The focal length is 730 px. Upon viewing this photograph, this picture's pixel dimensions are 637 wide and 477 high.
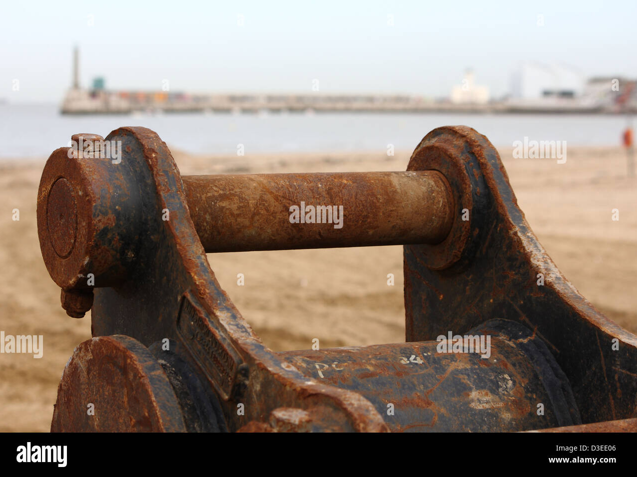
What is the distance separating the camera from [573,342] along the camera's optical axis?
2.05 m

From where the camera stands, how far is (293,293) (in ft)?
26.0

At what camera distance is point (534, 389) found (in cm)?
204

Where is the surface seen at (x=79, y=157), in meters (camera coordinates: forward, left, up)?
(1.89, 0.62, 0.21)

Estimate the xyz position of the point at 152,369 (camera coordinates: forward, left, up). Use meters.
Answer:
(1.67, 0.38, -0.30)

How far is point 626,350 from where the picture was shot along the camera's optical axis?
192 centimetres

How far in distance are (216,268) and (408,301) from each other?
6478 mm

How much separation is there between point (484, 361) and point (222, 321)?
82 cm

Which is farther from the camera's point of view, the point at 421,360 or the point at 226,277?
the point at 226,277

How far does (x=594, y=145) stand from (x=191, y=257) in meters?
40.5

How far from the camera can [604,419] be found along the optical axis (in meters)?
1.97

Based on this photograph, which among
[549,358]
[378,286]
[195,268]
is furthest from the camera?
[378,286]

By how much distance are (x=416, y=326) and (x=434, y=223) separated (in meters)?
0.45

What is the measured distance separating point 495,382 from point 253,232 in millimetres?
835

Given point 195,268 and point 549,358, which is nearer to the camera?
point 195,268

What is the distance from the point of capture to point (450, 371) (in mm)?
1989

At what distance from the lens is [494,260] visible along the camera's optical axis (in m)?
2.28

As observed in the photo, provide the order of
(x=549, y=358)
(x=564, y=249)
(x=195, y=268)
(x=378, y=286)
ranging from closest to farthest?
(x=195, y=268) → (x=549, y=358) → (x=378, y=286) → (x=564, y=249)

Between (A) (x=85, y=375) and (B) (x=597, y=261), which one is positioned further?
(B) (x=597, y=261)

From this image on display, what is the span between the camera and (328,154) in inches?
1150

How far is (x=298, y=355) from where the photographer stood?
1995mm

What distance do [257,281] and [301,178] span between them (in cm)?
615

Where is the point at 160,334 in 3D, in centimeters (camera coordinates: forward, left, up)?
(186, 40, -24)
